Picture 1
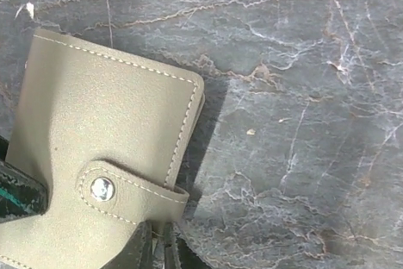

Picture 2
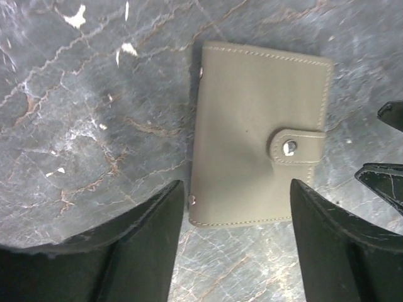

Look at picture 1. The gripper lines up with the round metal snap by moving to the left.
